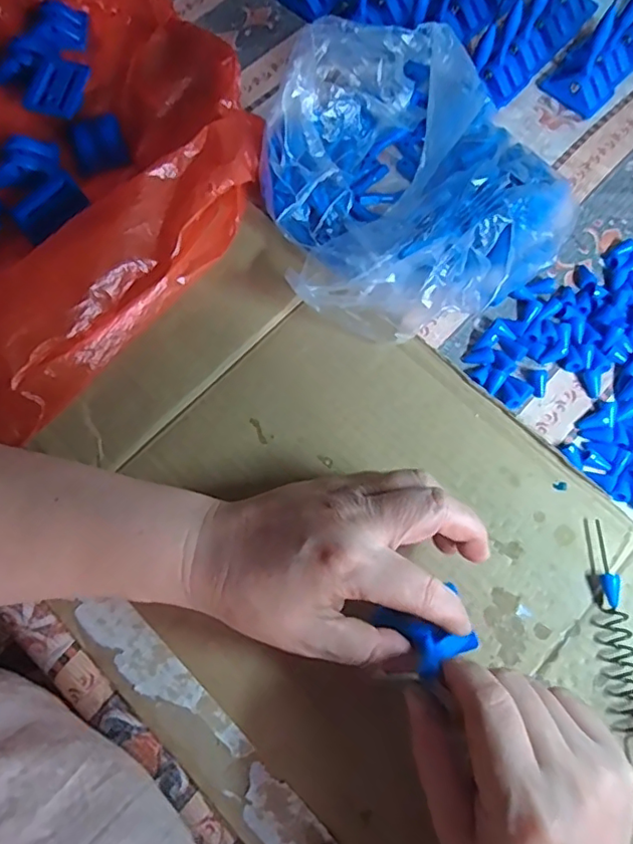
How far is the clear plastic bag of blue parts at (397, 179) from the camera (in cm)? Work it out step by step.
Endpoints: (404, 27), (404, 341)
Actual size ~ 19.0 cm
Size in pixels = 341 - 27 = 314 px
Focal length ~ 570 px
Depth = focal length * actual size / size in pixels = 570 * 19.0 / 314 = 34.5 cm
